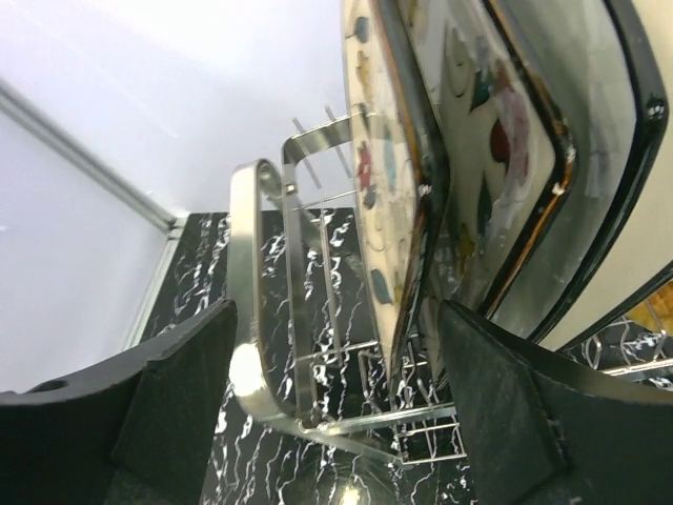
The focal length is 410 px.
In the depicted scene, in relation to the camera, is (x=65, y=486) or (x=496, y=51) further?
(x=496, y=51)

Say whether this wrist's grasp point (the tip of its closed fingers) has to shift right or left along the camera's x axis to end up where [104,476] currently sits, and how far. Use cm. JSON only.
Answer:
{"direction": "left", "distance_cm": 3.7}

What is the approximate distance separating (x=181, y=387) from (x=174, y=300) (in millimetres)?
788

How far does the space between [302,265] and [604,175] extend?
0.821ft

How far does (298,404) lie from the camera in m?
0.252

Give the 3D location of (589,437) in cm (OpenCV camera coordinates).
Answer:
(3.6, 2.6, 5.9)

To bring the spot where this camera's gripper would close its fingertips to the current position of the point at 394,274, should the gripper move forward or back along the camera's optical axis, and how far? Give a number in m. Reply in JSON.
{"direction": "forward", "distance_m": 0.107}

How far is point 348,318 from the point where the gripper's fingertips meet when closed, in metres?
0.537

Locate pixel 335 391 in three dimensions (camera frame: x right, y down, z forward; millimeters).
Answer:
(-7, 206, 629)

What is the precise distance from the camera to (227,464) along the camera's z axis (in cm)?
63.1

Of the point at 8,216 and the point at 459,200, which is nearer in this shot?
the point at 459,200

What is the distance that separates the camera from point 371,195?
31.0cm

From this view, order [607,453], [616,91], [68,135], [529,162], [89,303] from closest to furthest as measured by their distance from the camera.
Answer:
[607,453]
[616,91]
[529,162]
[68,135]
[89,303]

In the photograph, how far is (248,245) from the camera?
26.4 cm

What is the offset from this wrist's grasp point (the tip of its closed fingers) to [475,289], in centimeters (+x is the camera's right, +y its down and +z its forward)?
(5.6, -0.6, 1.5)

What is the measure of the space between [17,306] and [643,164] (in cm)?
85.3

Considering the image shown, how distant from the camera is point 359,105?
0.961ft

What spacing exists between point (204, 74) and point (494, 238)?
0.523 meters

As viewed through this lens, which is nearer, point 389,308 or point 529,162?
point 529,162

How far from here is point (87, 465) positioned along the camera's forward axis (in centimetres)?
6.2

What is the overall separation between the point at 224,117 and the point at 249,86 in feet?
0.277

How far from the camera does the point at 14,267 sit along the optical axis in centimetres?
67.5

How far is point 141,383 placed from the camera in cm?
7.9

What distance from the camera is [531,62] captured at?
0.096 metres

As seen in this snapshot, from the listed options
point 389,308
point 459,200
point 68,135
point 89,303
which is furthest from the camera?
point 89,303

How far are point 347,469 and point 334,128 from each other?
46.0 centimetres

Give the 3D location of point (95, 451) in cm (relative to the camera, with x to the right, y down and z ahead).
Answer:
(-3.8, 3.0, 6.3)
